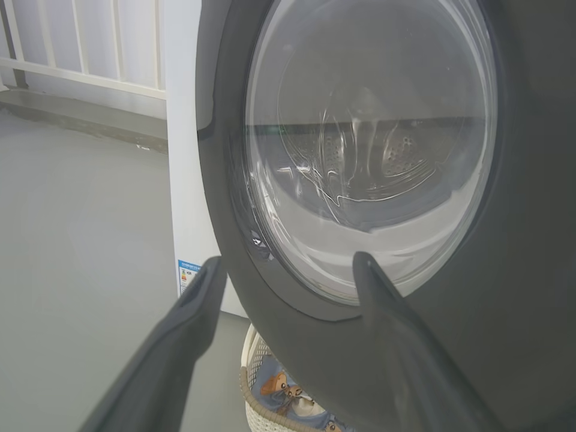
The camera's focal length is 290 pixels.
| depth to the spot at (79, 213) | 90.4 cm |
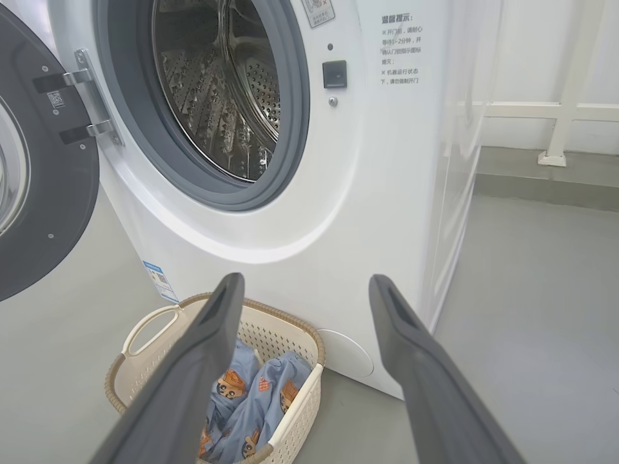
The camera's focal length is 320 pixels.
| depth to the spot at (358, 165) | 31.2 cm |
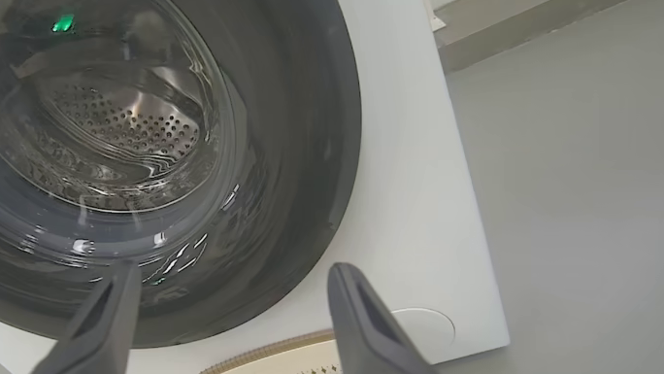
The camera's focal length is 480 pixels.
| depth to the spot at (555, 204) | 79.1 cm |
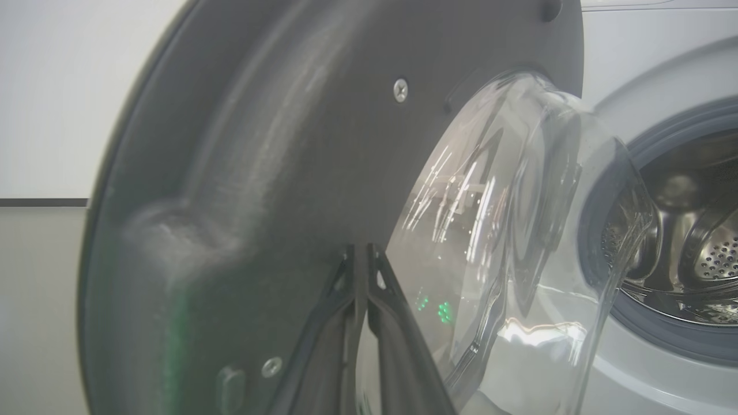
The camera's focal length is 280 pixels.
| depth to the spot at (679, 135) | 31.0 cm |
